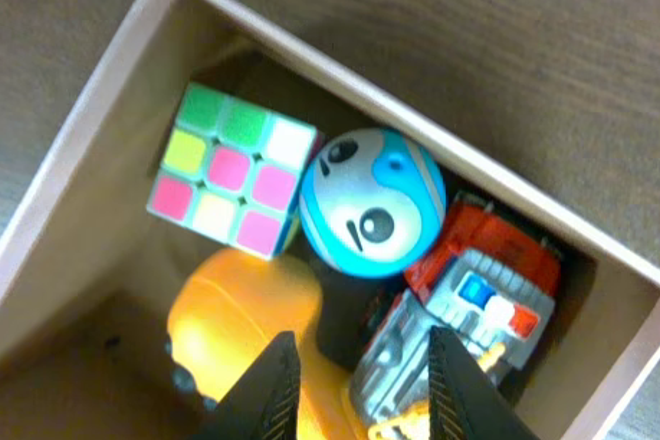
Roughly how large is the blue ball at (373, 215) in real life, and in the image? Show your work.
True size ≈ 5.9 cm
Edges: (373, 128), (373, 276)
Size in pixels = 276 - 128 = 148 px
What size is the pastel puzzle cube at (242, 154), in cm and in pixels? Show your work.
True size ≈ 5.8 cm
Edges: (212, 237), (260, 106)
Size in pixels = √((260 - 212)² + (237 - 106)²) = 140 px
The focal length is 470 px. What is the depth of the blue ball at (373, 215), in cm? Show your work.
Depth = focal length × true size / size in pixels = 470 × 5.9 / 148 = 18.7 cm
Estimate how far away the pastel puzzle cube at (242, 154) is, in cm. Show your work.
Depth = focal length × true size / size in pixels = 470 × 5.8 / 140 = 19.5 cm
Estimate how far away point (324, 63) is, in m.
0.14
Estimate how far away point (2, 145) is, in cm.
26.4
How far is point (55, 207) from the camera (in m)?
0.17
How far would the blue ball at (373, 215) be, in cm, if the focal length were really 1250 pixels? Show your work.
Depth = focal length × true size / size in pixels = 1250 × 5.9 / 148 = 49.8 cm
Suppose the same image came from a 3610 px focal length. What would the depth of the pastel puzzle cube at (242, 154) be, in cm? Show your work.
Depth = focal length × true size / size in pixels = 3610 × 5.8 / 140 = 149.6 cm
